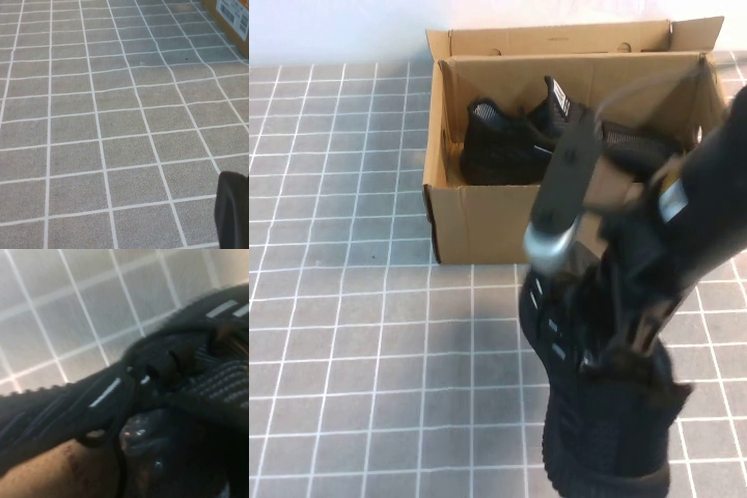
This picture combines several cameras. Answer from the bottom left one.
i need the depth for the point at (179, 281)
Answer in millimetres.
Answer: 280 mm.
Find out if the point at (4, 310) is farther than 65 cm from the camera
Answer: No.
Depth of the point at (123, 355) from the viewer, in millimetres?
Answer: 281 mm.
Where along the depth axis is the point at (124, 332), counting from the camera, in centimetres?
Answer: 27.9 cm.
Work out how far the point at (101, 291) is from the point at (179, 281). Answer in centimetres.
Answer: 6.9 cm.
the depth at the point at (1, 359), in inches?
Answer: 10.5 in.
